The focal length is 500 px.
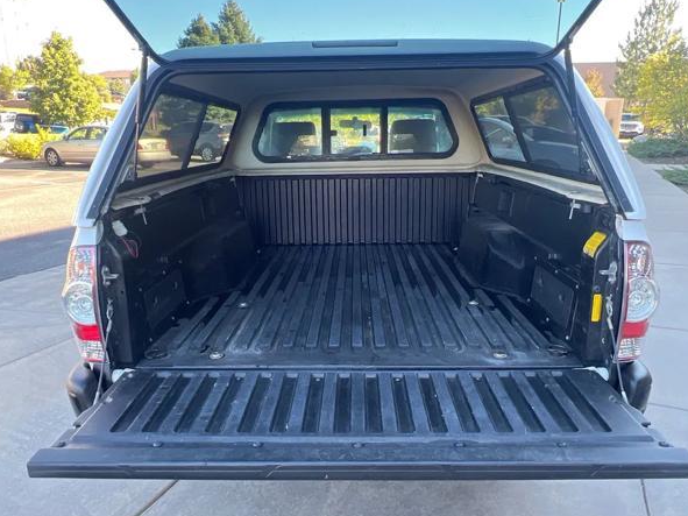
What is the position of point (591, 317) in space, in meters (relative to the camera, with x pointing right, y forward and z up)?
(1.08, 2.18, -0.26)

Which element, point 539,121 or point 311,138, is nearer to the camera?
point 539,121

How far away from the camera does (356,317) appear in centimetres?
317

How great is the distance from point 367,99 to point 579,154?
2555 millimetres

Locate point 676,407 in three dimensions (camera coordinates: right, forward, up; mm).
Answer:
(2133, 3193, -954)

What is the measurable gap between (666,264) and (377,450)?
5.90 m

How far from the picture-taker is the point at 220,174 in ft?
14.5

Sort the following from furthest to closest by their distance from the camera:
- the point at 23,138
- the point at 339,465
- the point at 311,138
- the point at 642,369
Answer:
the point at 23,138 > the point at 311,138 > the point at 642,369 > the point at 339,465

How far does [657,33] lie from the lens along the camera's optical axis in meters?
37.7

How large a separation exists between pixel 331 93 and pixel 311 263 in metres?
1.59

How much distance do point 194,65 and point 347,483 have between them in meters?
2.17

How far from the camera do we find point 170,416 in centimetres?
199

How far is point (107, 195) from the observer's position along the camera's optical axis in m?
2.15

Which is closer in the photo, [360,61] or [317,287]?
[360,61]

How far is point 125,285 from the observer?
7.28 feet

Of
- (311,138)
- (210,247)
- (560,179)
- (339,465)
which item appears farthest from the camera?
(311,138)

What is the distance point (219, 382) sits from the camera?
225cm

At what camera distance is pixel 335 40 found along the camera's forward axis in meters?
2.20

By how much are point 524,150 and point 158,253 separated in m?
2.64

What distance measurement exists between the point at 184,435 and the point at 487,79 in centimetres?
310

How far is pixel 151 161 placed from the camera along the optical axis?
117 inches

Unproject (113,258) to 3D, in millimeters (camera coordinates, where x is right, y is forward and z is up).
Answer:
(-987, 2161, 0)
